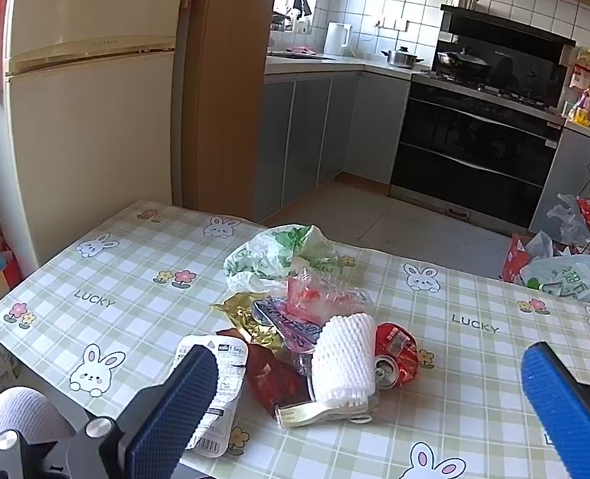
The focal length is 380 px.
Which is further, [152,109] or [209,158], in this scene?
[209,158]

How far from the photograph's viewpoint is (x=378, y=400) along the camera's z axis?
45.3cm

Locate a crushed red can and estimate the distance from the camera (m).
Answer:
(396, 354), 0.509 m

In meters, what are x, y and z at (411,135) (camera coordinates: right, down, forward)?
(0.681, -0.630, 2.130)

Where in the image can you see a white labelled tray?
(230, 373)

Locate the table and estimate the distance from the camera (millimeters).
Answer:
(486, 439), 415 millimeters

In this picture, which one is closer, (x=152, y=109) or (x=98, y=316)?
(x=98, y=316)

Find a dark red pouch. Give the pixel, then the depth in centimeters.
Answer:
(279, 383), 47.8 centimeters

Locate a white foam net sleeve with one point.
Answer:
(343, 361)

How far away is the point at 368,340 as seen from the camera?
0.461m

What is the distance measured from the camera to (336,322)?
1.568 ft

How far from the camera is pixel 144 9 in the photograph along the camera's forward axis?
0.752 m

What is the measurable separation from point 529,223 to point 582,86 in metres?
1.028

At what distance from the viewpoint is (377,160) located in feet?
7.588

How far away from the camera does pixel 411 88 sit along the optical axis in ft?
6.574

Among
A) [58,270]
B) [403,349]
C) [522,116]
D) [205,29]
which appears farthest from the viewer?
[522,116]

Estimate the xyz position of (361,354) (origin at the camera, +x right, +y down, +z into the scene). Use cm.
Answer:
(7.7, 14.1, 44.2)

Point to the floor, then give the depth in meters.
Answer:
(457, 230), 2.051 meters

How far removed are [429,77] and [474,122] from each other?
36.3 centimetres

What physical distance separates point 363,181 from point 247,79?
1423 millimetres

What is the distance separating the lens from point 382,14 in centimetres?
238.8

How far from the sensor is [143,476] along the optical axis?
0.072m

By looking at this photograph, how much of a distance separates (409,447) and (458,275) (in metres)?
0.462
